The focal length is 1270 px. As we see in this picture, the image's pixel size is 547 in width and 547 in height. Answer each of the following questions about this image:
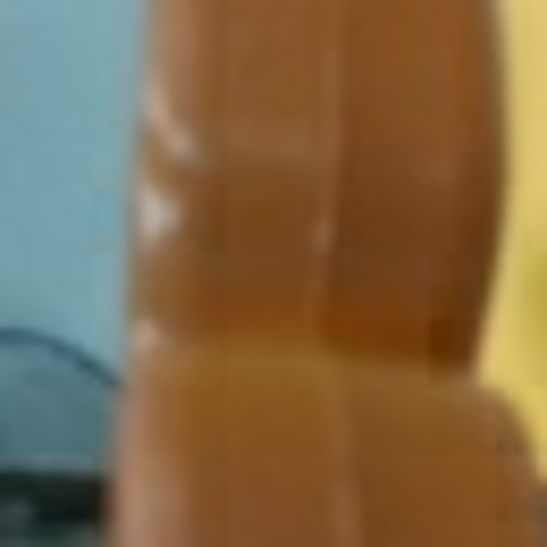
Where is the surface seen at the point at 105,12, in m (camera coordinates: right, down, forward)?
(-0.034, -0.052, 0.261)

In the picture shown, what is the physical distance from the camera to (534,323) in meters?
0.153

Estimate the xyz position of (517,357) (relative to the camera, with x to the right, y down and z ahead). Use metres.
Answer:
(0.030, 0.010, 0.155)

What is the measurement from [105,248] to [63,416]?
0.040 metres

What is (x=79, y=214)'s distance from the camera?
27.7 cm

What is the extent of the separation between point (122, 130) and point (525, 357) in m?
0.129

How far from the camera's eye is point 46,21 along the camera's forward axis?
0.279 m

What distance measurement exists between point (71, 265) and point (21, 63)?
0.047m

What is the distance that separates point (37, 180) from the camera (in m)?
0.290

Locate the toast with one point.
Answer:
[323, 374]

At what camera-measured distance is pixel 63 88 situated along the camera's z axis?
0.908 feet

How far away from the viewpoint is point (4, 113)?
0.298 meters

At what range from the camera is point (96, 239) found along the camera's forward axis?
0.273 meters

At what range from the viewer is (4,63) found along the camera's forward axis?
29.6 centimetres

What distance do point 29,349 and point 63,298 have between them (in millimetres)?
18
